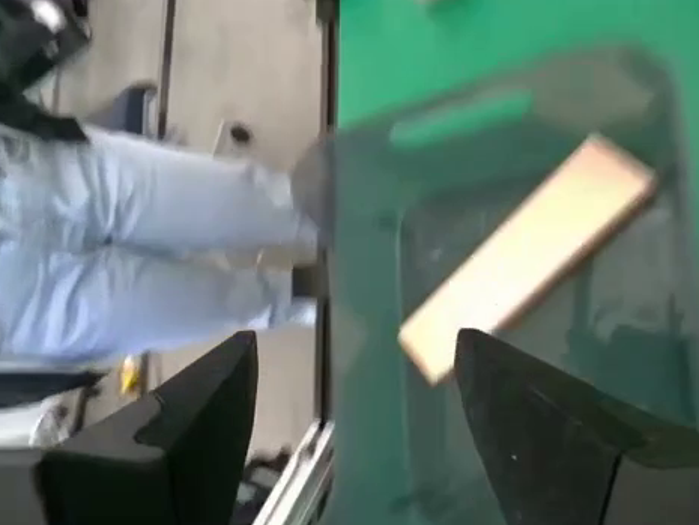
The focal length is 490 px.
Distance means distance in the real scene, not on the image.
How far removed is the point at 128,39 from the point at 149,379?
64.36 inches

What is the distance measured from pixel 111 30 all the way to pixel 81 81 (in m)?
0.370

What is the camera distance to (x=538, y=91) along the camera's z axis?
17.1 cm

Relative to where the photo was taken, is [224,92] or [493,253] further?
[224,92]

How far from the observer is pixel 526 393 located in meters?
0.078

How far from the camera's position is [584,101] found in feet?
0.578

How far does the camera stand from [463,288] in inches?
9.10

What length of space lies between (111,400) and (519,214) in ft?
6.744

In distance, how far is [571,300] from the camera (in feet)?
0.722

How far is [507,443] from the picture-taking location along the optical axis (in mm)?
85

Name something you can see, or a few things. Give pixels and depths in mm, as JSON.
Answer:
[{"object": "bar", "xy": [526, 256], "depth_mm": 216}]

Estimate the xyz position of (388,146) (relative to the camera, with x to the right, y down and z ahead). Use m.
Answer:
(0.017, -0.051, 0.218)

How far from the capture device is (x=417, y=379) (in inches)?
10.24

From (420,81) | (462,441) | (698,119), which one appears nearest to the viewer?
(698,119)

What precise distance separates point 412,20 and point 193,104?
1763 millimetres

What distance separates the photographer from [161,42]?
207.4 centimetres

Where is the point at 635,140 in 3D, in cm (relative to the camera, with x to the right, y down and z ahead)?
(11.5, -4.9, 20.6)

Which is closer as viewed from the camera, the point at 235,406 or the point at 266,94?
the point at 235,406
